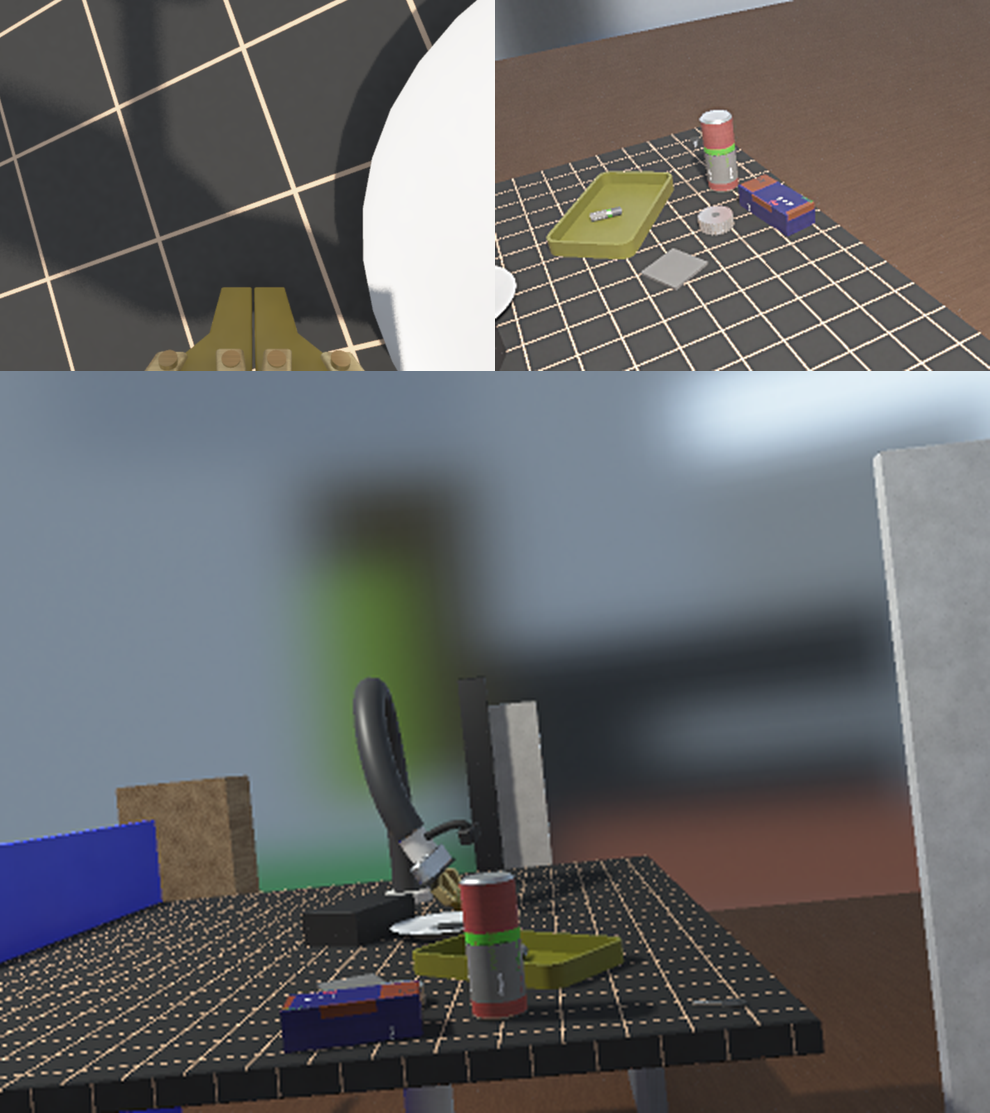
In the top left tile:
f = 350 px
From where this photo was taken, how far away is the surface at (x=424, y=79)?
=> 9.7 centimetres
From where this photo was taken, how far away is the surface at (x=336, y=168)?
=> 11.7 centimetres
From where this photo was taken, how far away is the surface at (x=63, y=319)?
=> 14.4 centimetres
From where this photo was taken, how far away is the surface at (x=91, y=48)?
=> 14.3 centimetres
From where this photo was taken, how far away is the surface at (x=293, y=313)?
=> 12.0 centimetres
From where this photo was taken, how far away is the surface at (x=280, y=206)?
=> 12.2 centimetres
